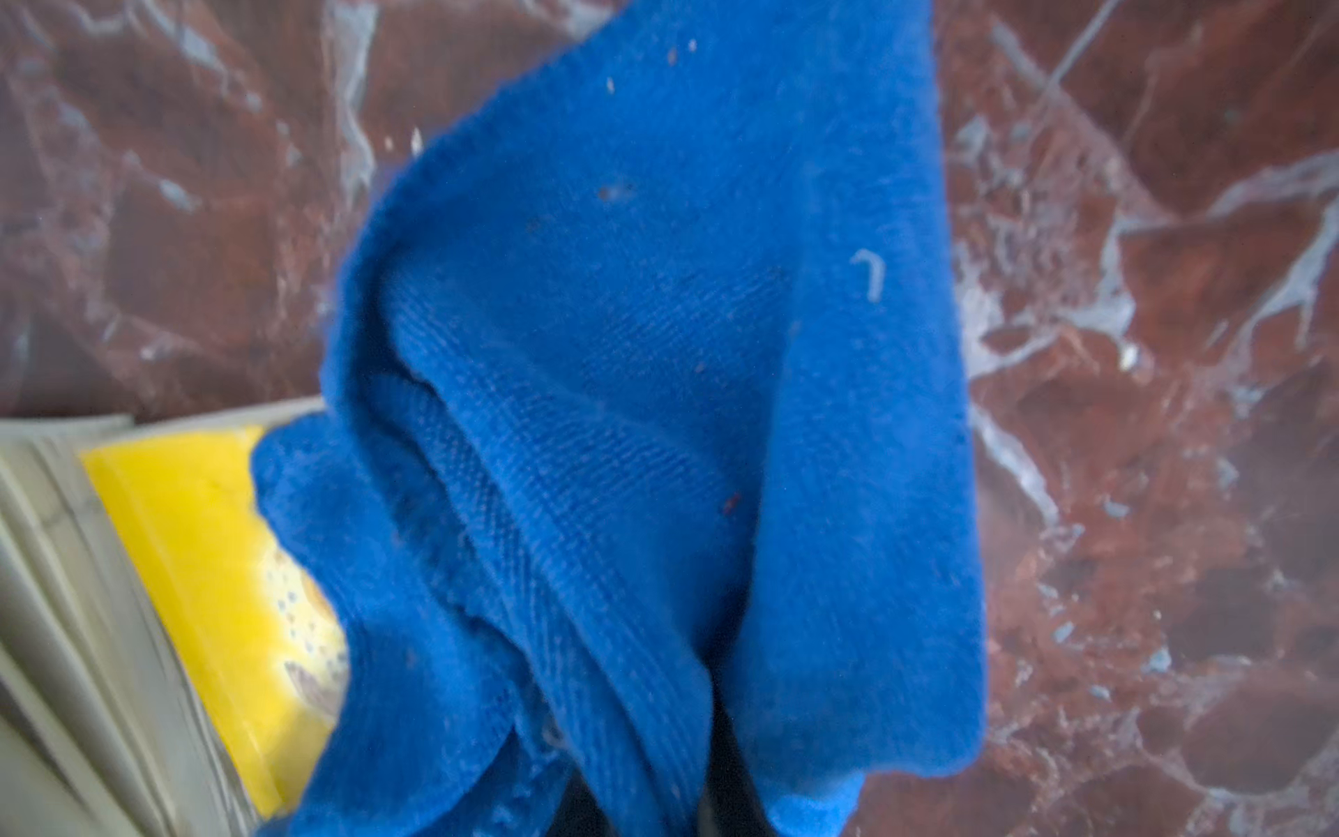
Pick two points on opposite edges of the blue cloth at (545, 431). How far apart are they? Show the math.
Actual span ≈ 13.1 cm
Opposite edges: (255, 453), (965, 400)
Span in the image = sqrt((965 - 255)^2 + (453 - 400)^2) = 712 px
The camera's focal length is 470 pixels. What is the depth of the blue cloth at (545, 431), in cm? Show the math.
Depth = focal length * actual span / span in the image = 470 * 13.1 / 712 = 8.6 cm
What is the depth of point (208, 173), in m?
0.092
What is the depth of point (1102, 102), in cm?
8.2
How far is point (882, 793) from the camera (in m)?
0.127
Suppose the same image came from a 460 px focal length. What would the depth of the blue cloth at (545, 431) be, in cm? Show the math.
Depth = focal length * actual span / span in the image = 460 * 13.1 / 712 = 8.5 cm
